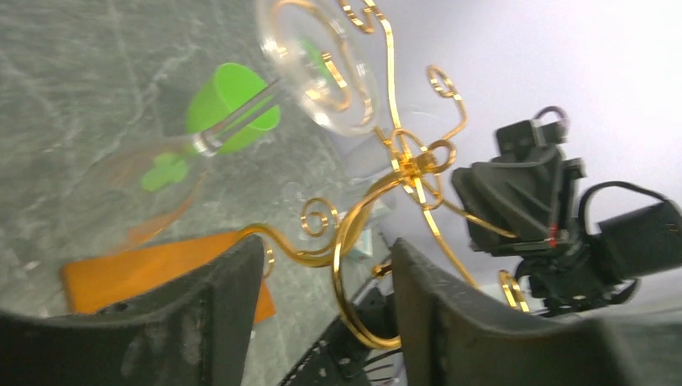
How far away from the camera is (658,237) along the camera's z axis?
0.296 metres

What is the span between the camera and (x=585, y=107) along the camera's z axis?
641 millimetres

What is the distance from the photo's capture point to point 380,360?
629 millimetres

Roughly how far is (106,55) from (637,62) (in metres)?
0.808

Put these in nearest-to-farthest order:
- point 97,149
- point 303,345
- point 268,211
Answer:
point 97,149 → point 303,345 → point 268,211

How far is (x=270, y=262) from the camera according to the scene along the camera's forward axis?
1.718 ft

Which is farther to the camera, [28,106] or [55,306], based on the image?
[28,106]

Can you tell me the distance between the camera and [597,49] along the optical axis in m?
0.615

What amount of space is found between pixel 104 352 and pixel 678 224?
388 mm

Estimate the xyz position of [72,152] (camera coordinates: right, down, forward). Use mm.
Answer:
(-288, -44, 385)

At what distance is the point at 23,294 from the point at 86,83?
25.2 cm

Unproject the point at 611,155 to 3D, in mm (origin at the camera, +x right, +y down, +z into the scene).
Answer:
(486, -67, 644)

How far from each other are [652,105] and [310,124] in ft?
2.033

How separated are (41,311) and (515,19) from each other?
79.0 centimetres

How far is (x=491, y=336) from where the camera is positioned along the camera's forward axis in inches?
1.95

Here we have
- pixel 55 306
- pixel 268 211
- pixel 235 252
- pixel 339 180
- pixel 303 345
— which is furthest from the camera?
pixel 339 180

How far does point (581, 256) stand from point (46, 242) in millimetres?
492

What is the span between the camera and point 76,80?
42.1cm

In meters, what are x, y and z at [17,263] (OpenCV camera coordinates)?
(-0.282, 0.061, 0.310)

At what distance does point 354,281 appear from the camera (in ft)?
2.218

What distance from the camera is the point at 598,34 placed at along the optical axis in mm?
609

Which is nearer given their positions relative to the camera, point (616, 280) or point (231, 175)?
point (616, 280)

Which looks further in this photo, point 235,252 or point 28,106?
point 28,106
